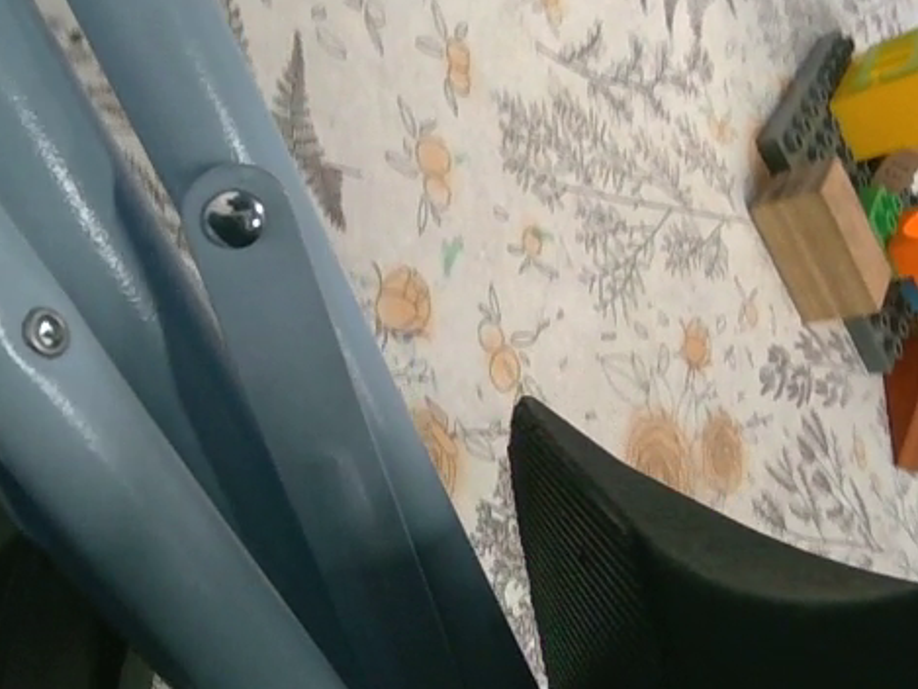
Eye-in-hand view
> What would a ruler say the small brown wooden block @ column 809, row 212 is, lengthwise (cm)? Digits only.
6.5
